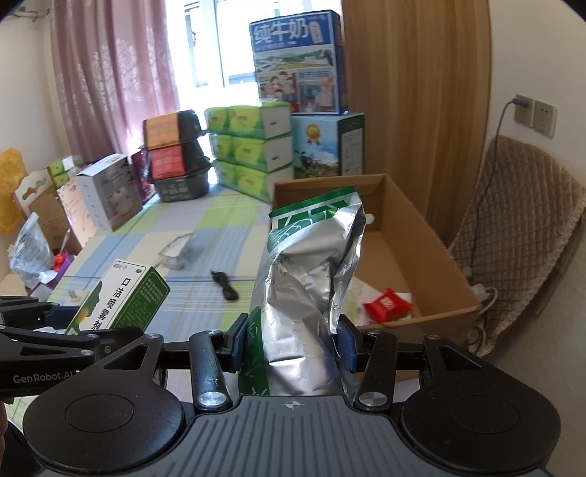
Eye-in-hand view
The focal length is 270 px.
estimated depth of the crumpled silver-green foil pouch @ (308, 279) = 13 centimeters
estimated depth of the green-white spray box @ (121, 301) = 16 centimeters
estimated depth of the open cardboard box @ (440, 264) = 31 centimeters
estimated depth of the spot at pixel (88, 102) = 129 centimeters
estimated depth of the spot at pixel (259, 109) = 54 centimeters
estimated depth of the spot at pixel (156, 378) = 6 centimeters
